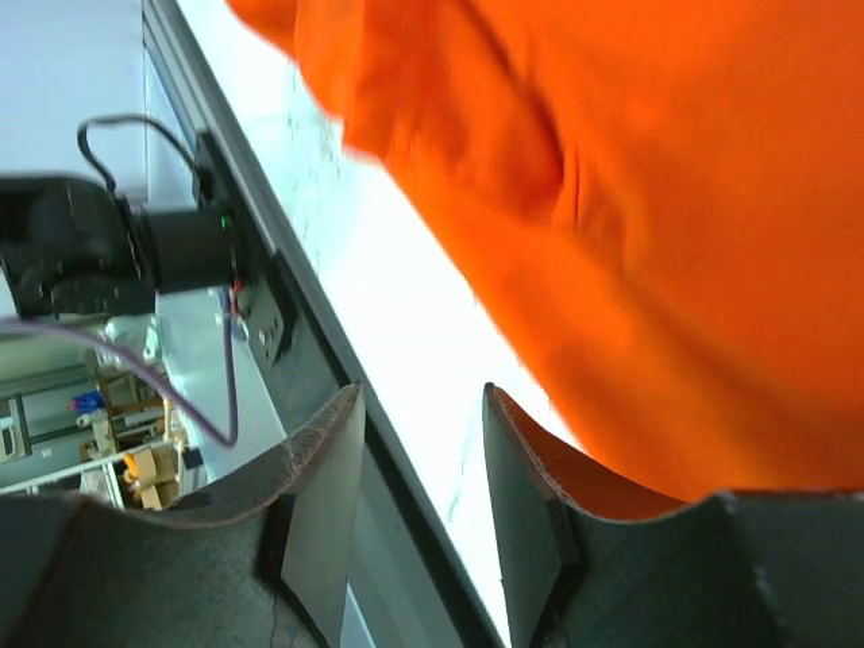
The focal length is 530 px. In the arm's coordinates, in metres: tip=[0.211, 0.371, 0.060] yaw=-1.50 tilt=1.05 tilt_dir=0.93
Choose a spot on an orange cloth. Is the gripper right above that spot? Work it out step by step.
Orange cloth: pixel (635, 169)
Spot straight below the gripper: (537, 363)
Gap right in the image ≈ 0.031 m
Gap up in the image ≈ 0.062 m
Image right, in the arm's axes = (cos(yaw), sin(yaw)) = (cos(-1.50), sin(-1.50)) = (0.071, -0.997)
Image up, in the arm's axes = (-sin(yaw), cos(yaw)) = (0.997, 0.071)
Move = gap right * image right + gap up * image up = 0.031 * (0.071, -0.997) + 0.062 * (0.997, 0.071) = (0.064, -0.027) m
New position = tip + move = (0.211, 0.371) + (0.064, -0.027) = (0.275, 0.344) m
Distance to move = sqrt(0.064^2 + (-0.027)^2) = 0.069 m
Lined up (within 0.02 m)? 0.069 >= 0.02, so no
